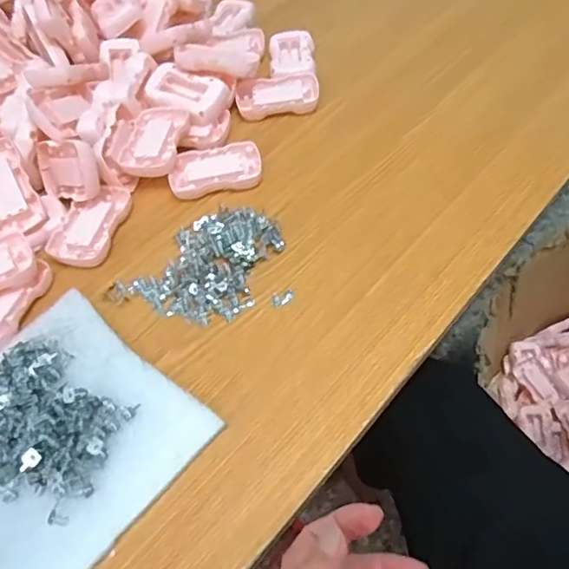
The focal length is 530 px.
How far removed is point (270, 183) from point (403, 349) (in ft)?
0.705

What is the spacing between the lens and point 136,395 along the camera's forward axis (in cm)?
38.5

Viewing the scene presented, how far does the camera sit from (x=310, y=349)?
0.401 meters

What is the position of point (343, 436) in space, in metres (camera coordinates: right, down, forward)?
(0.040, 0.104, 0.361)

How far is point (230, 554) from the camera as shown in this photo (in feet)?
1.071

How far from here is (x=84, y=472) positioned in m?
0.352

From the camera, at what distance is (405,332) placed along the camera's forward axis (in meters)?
0.400

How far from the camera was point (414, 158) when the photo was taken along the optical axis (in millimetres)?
507

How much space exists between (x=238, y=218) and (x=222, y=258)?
0.159ft

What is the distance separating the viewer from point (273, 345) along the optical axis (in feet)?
1.335

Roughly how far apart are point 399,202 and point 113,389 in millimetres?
289

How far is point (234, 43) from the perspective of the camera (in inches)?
25.56

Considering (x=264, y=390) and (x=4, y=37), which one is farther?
(x=4, y=37)

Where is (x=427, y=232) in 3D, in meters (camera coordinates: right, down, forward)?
(0.123, -0.045, 0.456)

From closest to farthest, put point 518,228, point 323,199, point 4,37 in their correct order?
point 518,228 → point 323,199 → point 4,37

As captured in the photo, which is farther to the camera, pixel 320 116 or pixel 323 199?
pixel 320 116

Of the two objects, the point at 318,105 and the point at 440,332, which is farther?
the point at 318,105

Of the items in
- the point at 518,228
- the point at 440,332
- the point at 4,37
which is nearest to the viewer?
the point at 440,332

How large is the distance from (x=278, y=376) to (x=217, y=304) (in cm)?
8.2

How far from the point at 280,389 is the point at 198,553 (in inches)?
4.65

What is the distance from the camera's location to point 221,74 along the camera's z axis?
1.861 feet

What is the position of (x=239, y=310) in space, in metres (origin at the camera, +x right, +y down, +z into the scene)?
(-0.036, 0.021, 0.429)

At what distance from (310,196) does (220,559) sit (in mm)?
310
